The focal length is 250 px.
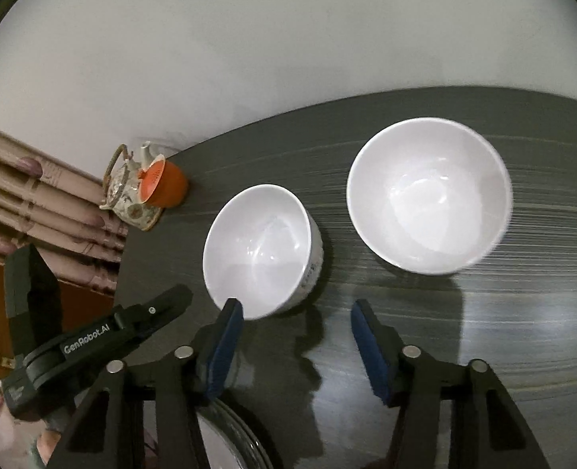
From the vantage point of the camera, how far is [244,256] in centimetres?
23.0

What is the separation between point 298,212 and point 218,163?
22.4 centimetres

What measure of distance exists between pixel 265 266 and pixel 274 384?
0.381 feet

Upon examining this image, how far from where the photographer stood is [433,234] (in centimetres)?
16.3

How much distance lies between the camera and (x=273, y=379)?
0.669 ft

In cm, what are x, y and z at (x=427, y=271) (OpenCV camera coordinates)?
(7.4, 2.0, 11.5)

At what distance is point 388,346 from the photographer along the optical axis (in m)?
0.08

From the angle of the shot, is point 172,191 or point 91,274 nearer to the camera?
point 172,191

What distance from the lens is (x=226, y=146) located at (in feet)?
1.19

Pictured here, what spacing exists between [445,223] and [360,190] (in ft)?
0.24

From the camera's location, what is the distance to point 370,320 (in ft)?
0.30

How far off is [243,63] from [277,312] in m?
0.27

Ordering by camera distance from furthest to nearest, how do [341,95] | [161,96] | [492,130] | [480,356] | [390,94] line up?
[161,96], [341,95], [390,94], [492,130], [480,356]

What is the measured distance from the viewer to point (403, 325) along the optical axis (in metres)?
0.16

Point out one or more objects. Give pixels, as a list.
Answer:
- dark counter (515,329)
- plate (233,453)

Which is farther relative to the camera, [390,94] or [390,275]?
[390,94]

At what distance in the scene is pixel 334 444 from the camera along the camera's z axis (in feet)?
0.50

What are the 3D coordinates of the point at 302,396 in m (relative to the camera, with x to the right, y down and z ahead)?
(0.011, 0.145, 0.184)
